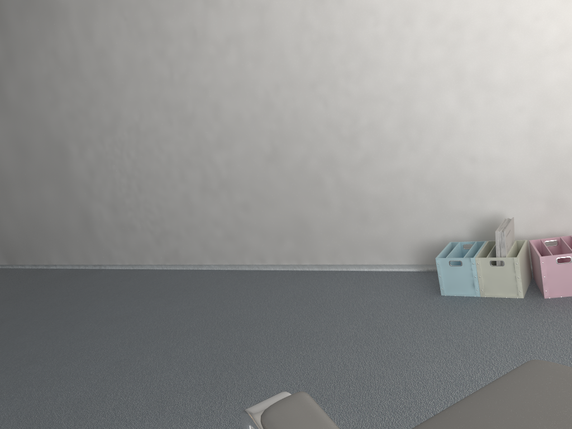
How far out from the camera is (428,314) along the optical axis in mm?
2250

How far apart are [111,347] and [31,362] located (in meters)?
0.46

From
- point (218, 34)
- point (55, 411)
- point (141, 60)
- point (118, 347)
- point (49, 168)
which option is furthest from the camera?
point (49, 168)

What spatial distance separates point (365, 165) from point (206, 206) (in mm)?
1332

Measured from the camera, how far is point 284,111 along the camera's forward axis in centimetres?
303

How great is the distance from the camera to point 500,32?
227 centimetres

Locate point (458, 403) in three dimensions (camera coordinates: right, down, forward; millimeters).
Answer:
(259, 284, 744)

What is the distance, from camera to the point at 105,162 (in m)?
4.16

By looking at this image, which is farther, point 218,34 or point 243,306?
point 218,34

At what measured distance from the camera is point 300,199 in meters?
3.15

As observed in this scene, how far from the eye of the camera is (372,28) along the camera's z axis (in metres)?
2.59

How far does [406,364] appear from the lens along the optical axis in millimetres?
1884

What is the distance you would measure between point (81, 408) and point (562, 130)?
2.43 meters

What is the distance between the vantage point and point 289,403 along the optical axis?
39 centimetres

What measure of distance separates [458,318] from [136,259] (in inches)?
117

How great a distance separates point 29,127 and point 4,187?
0.98 metres

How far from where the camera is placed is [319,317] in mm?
2477

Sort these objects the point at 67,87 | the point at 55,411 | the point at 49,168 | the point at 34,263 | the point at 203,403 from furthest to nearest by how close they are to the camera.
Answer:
the point at 34,263 → the point at 49,168 → the point at 67,87 → the point at 55,411 → the point at 203,403

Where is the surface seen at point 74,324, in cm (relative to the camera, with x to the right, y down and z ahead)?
(-136, 71, 319)

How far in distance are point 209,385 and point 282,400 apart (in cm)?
177

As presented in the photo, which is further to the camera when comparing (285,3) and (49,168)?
(49,168)

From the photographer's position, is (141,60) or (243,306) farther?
(141,60)

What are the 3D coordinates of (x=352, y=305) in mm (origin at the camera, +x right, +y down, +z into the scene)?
(341, 467, 2531)
